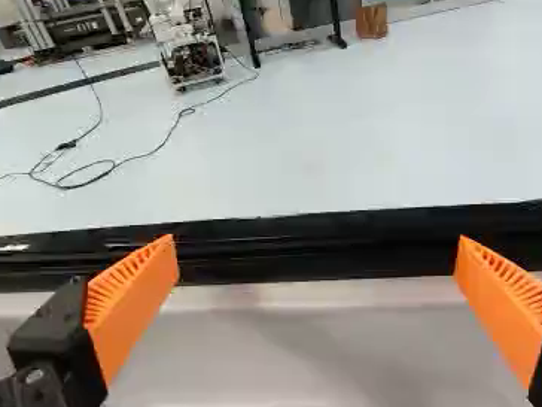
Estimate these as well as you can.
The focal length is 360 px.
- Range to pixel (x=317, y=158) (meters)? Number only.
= 1.82
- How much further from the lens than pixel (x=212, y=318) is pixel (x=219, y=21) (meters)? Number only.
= 3.17
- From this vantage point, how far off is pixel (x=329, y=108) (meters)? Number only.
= 2.29
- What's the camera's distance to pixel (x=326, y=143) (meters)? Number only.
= 1.92
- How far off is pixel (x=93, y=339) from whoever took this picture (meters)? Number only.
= 0.13
